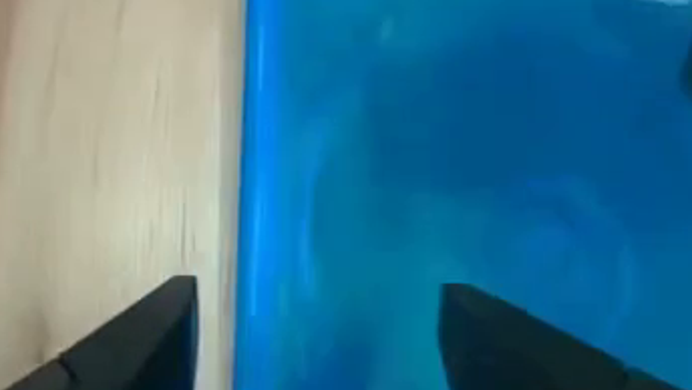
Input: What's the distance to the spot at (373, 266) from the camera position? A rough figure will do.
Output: 0.14 m
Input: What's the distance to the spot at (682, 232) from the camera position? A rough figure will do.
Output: 0.18 m
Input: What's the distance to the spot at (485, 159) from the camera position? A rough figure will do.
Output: 0.16 m
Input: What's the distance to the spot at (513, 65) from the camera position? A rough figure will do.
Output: 0.17 m
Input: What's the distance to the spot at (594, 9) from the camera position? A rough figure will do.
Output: 0.19 m
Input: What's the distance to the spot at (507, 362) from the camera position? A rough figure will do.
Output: 0.09 m
